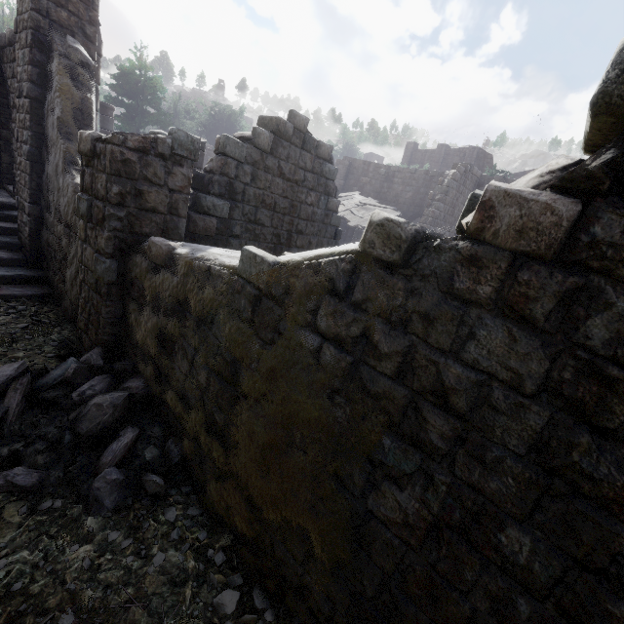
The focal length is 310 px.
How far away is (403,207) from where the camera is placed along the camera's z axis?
22.4 meters

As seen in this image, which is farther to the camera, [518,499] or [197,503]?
[197,503]

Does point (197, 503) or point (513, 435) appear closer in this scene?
point (513, 435)

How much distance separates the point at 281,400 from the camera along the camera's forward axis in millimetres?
3436

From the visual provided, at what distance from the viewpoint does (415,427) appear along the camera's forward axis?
2.54 metres

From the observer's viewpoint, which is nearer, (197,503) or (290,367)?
(290,367)

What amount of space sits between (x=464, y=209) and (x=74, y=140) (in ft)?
29.4

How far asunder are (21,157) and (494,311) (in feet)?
38.8

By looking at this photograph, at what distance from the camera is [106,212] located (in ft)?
16.3

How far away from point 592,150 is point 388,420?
250 centimetres

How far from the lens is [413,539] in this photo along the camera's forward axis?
263 centimetres

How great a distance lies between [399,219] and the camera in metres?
2.48

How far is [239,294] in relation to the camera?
12.6ft

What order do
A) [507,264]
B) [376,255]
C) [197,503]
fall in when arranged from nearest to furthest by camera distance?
[507,264] → [376,255] → [197,503]

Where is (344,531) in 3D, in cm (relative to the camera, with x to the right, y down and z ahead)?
(31, 211, 299)

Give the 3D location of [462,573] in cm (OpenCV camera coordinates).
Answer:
(116, 202, 240)

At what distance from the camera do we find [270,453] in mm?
3549

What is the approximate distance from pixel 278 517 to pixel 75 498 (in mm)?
2780

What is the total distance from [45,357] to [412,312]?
7.33 metres

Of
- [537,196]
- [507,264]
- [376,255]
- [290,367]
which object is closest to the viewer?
[537,196]

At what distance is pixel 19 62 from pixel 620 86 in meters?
12.2

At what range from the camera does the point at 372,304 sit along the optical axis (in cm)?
270

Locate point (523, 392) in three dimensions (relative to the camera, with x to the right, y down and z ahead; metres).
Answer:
(1.40, 0.54, 2.08)
